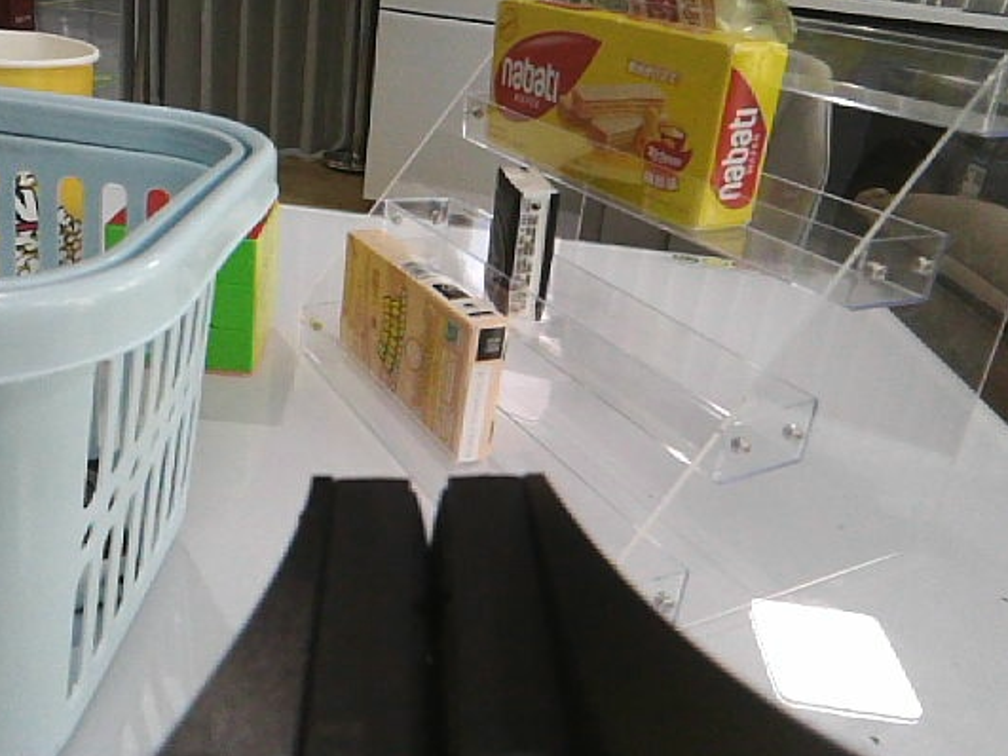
What gripper opening do I need for the yellow-red nabati box @ x=652, y=111? Use a full sentence.

From the image, the width of the yellow-red nabati box @ x=652, y=111 is estimated at 0.090 m.

Which is the closer of the two, the basket @ x=6, y=367 or the yellow-red nabati box @ x=652, y=111? Use a full sentence.

Between the basket @ x=6, y=367 and the yellow-red nabati box @ x=652, y=111, the one more in the foreground is the basket.

How far would I have to move to get from the yellow-red nabati box @ x=652, y=111 to the basket @ x=6, y=367 in a straight line? Use a full sentence.

Going straight from the yellow-red nabati box @ x=652, y=111 to the basket @ x=6, y=367 covers 0.357 m.

